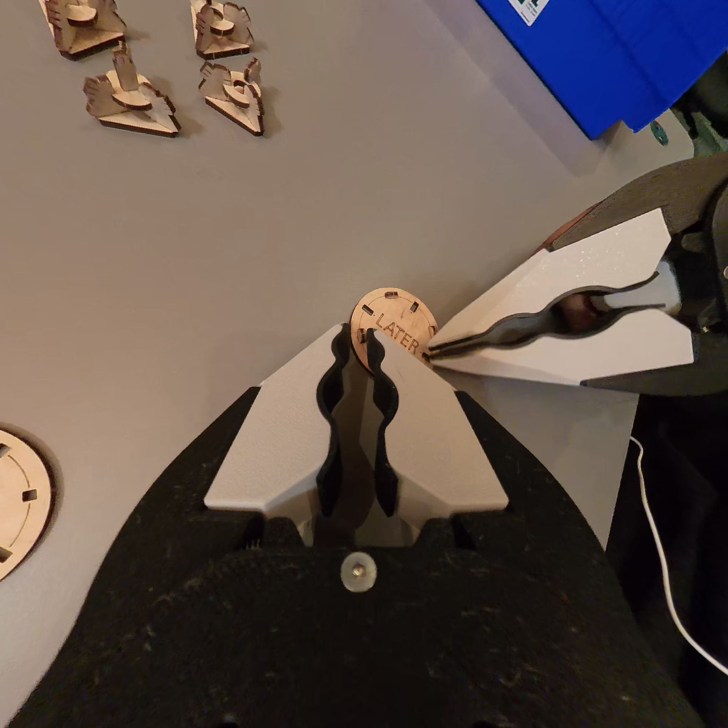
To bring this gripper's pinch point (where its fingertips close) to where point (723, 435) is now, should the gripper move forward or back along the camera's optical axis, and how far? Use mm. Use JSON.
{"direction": "forward", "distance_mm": 66}

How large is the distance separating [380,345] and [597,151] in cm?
34.2

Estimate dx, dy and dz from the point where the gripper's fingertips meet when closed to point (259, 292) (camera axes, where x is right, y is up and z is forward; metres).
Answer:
(-0.048, 0.018, -0.012)

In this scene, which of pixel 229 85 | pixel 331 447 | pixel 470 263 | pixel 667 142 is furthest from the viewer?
pixel 667 142

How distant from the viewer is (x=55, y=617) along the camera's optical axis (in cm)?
9.4

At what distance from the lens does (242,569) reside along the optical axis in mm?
50

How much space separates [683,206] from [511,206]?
0.410 ft

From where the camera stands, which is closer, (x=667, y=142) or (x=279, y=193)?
(x=279, y=193)

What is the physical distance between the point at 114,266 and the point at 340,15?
0.722 ft

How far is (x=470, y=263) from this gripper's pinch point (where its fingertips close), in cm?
9.7

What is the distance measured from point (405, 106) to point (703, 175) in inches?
6.65

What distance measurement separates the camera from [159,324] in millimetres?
122

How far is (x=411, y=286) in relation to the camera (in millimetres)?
175

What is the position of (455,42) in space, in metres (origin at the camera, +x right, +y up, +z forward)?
(0.073, 0.255, 0.243)

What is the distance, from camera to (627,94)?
0.255 metres

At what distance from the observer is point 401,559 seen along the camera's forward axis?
5.2 cm

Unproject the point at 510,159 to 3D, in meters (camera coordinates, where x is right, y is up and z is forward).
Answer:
(0.114, 0.159, 0.238)

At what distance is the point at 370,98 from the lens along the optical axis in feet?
0.635

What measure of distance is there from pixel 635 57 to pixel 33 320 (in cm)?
41.7

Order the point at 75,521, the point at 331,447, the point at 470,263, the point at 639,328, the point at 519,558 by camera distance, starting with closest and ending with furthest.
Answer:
the point at 519,558 < the point at 331,447 < the point at 75,521 < the point at 639,328 < the point at 470,263

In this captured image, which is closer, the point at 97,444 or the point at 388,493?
the point at 388,493

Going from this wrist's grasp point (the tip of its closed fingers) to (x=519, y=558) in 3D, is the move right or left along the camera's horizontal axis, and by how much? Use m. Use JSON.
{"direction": "right", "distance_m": 0.028}

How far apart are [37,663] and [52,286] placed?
120 mm

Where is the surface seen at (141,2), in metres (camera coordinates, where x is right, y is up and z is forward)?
(-0.108, 0.175, 0.148)

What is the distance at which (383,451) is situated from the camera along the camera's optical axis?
7.9 centimetres

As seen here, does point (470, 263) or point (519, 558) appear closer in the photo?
point (519, 558)

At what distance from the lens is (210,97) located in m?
0.148
